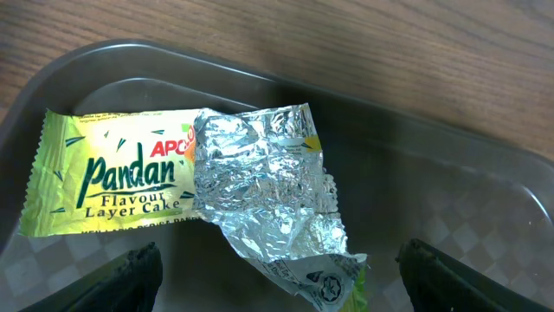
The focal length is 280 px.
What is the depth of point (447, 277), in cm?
6.8
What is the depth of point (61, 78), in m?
0.13
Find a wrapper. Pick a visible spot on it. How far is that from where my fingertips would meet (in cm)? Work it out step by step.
Where the fingertips would meet: at (276, 256), depth ≈ 9.5 cm
Wrapper: at (226, 169), depth ≈ 13.8 cm
Forward = object depth - fingertip depth = 13.8 - 9.5 = 4.3 cm
Right of the fingertips ≈ -2.5 cm
Down from the fingertips ≈ -2.7 cm
Straight-line distance = sqrt(forward^2 + right^2 + down^2) = sqrt(4.3^2 + (-2.5)^2 + (-2.7)^2) = 5.7 cm
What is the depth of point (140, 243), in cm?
12.9
